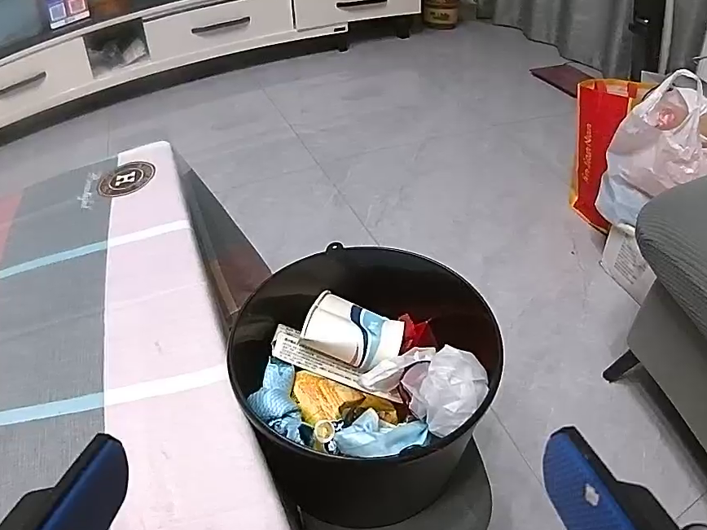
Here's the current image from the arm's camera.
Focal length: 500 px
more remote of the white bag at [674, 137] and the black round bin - The white bag.
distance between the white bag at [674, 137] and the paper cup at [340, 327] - 72.2 centimetres.
